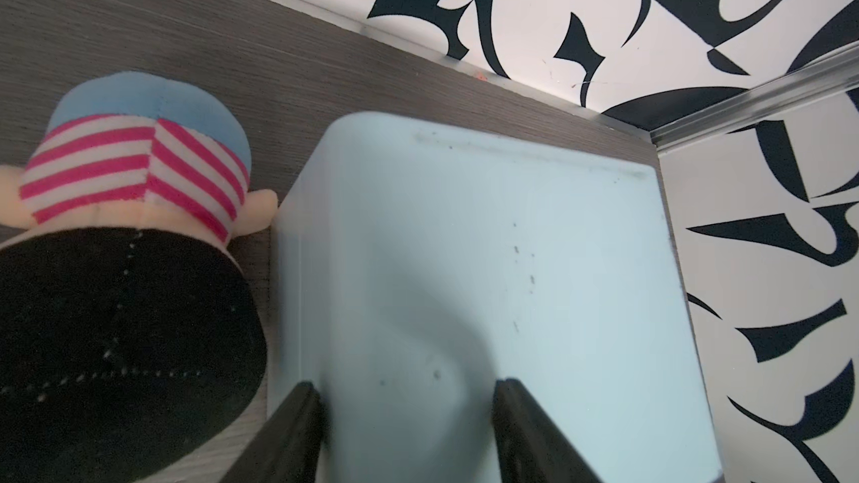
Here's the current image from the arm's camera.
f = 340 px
end effector approach distance the striped hat ... 3 in
side offset from the fingertips to the plush toy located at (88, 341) ... Left 4 in
sideways and up-down end effector shift to the striped hat ... Left 4 in / up 2 in
the plush toy depth from viewpoint ... 4 in
